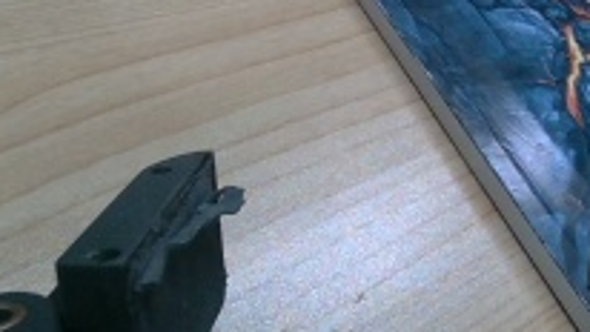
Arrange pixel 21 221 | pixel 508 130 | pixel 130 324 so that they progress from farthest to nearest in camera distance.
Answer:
pixel 508 130 → pixel 21 221 → pixel 130 324

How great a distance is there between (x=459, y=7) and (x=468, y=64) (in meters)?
0.02

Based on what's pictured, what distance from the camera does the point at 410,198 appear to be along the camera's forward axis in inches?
5.61

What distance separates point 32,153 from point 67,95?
16mm

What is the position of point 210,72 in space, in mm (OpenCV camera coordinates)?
(-20, -22, 154)

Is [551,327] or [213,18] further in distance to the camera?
[213,18]

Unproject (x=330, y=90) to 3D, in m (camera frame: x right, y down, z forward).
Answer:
(0.010, -0.019, 0.158)

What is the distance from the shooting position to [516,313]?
129 millimetres

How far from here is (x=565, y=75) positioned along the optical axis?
162 mm

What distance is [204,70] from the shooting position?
15.4 cm

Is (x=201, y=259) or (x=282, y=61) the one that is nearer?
(x=201, y=259)

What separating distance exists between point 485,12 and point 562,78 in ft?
0.09

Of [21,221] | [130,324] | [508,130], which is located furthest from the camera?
[508,130]

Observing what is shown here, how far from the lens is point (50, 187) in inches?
5.07

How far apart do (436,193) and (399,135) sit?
0.02m

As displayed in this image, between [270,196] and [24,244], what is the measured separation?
48 mm

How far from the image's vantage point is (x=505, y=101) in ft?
0.50

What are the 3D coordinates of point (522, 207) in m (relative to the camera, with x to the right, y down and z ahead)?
(0.051, 0.009, 0.135)

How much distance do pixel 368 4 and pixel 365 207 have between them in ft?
0.21

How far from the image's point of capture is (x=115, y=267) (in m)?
0.06

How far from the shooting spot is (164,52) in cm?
15.5

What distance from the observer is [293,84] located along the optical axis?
0.514 feet
